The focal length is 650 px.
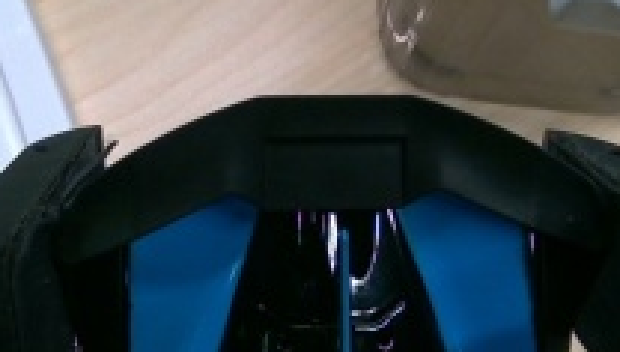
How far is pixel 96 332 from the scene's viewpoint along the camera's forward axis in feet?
0.258

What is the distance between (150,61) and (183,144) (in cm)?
18.3

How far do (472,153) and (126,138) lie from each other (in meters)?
0.178

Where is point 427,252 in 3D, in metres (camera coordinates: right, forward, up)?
(0.014, 0.079, -0.009)

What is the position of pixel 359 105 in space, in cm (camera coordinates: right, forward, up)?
(0.6, 7.6, 0.8)

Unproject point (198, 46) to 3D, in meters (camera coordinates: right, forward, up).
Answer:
(-0.045, 0.252, 0.052)

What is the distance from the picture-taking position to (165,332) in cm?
7.8

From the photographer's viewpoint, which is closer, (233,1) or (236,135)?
(236,135)

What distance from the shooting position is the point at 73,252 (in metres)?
0.076

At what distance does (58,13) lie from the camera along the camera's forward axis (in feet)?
0.816

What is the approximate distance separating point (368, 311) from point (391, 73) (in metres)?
0.190

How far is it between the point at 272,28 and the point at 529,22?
0.103m

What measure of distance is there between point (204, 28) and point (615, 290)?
0.204 meters

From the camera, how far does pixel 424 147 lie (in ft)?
0.249

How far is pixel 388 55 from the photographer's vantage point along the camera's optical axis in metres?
0.256

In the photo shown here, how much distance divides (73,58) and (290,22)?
0.088 m

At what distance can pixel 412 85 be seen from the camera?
10.23 inches

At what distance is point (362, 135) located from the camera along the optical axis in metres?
0.075

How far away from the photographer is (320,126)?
75 millimetres

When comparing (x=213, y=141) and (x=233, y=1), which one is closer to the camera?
(x=213, y=141)

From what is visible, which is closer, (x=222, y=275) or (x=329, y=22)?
(x=222, y=275)
